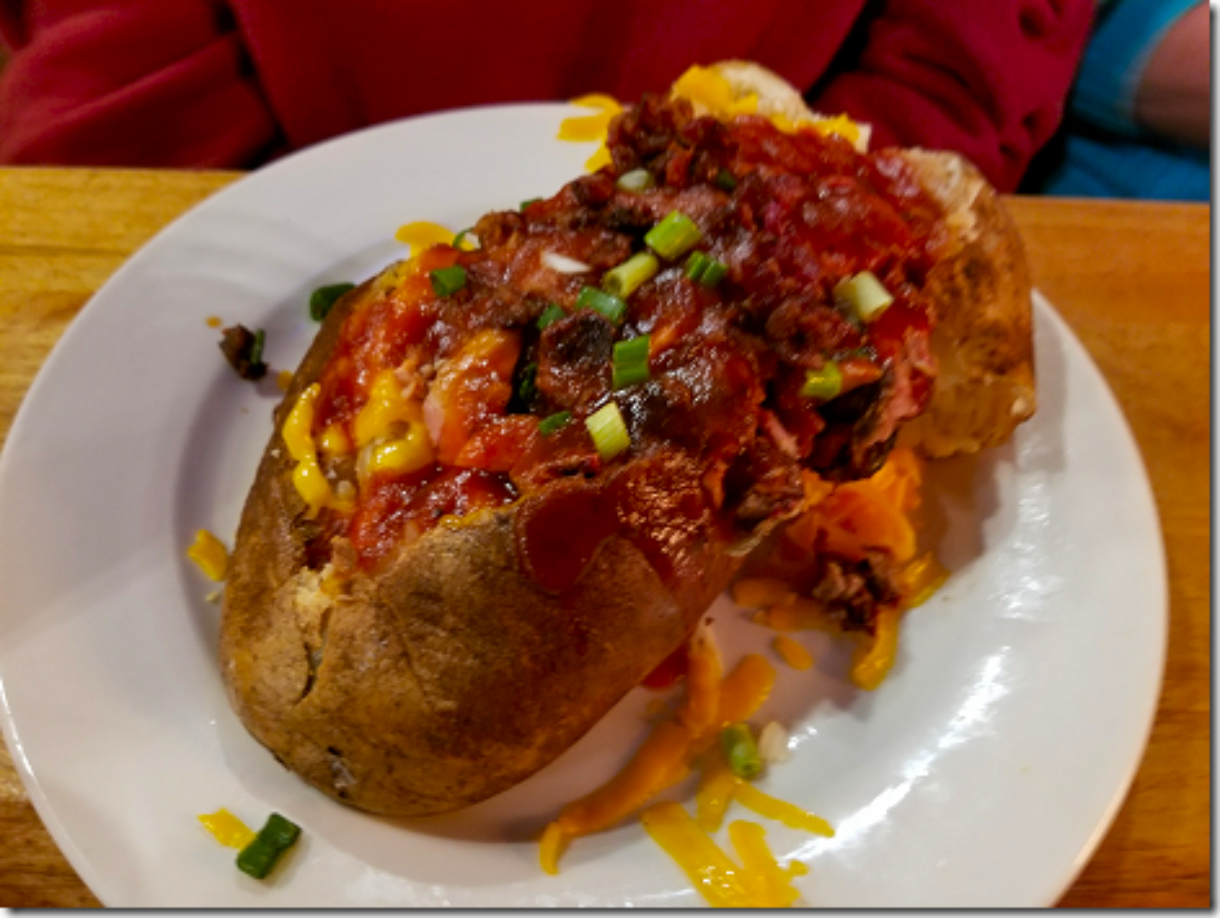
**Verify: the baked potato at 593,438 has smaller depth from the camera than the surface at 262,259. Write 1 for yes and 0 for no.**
1

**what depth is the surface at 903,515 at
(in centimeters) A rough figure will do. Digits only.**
25

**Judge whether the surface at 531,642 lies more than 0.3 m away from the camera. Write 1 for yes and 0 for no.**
0

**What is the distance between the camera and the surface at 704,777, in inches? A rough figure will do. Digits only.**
9

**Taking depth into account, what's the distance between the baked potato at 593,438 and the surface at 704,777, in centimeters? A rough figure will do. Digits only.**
7

